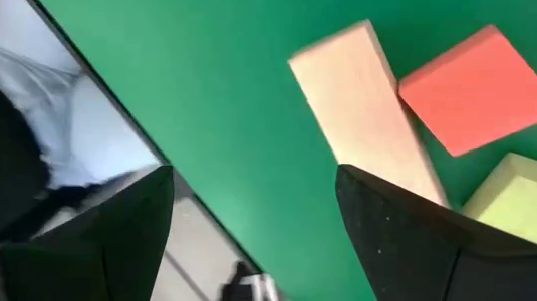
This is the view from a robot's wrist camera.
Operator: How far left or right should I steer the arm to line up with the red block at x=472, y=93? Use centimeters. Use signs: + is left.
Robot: -6.7
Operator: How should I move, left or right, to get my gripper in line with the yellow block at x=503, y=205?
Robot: right
